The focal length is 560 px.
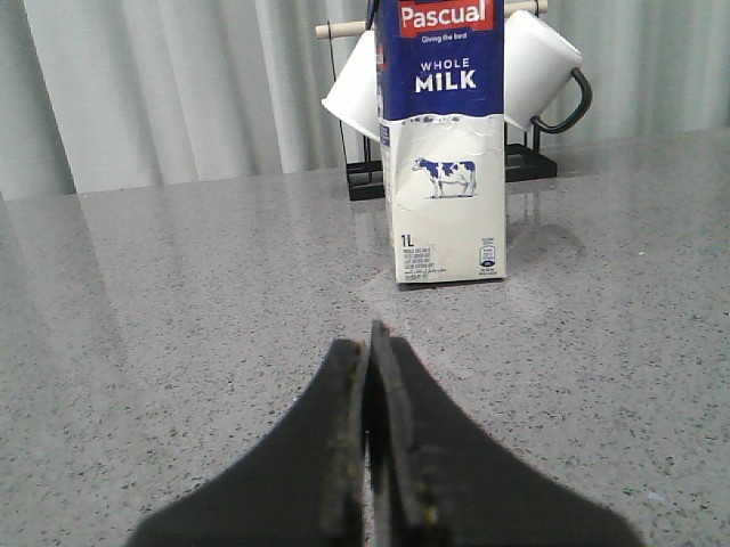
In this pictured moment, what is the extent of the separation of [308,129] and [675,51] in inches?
19.77

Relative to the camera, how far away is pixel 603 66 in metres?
0.76

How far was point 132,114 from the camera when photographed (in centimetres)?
76.0

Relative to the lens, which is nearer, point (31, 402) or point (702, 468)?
point (702, 468)

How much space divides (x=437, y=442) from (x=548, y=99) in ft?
1.78

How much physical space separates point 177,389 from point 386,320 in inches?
4.87

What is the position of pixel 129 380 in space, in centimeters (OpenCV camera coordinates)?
(-13.0, 7.2, 30.9)

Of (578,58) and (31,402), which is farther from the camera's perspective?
(578,58)

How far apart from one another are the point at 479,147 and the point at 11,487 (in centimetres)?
29.2

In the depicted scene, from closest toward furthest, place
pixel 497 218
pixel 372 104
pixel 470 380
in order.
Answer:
1. pixel 470 380
2. pixel 497 218
3. pixel 372 104

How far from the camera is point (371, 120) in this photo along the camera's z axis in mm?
537

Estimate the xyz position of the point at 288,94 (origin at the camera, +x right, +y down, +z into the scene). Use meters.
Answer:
(-0.104, -0.205, 0.746)

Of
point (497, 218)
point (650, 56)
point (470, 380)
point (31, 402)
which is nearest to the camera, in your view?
point (470, 380)

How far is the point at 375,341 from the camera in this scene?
120 millimetres

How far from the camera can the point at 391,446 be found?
0.271 ft

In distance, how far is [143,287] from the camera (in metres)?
0.43

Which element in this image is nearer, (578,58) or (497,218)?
(497,218)

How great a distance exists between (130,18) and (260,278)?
1.588 ft

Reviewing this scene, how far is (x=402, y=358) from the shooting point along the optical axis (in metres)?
0.11

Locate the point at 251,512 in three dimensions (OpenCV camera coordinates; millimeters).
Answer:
(-12, 28, 60)

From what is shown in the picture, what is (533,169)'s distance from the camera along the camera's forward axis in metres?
0.61

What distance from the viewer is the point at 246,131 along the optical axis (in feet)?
2.54

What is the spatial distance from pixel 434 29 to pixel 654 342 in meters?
0.21
